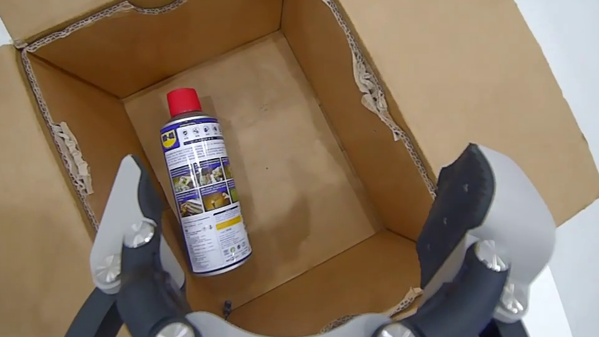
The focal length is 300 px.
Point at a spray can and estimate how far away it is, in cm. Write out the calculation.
Location: (197, 161)
Endpoints: (180, 88), (224, 272)
Size in pixels = √((224 − 180)² + (272 − 88)²) = 189 px
Real size ≈ 19.5 cm
Distance = focal length × real size ÷ size in pixels = 300 × 19.5 ÷ 189 = 31.0 cm
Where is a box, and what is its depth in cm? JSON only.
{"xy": [349, 49], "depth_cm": 24.2}
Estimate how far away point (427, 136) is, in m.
0.224
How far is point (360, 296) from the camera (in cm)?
25.8
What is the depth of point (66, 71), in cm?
25.9
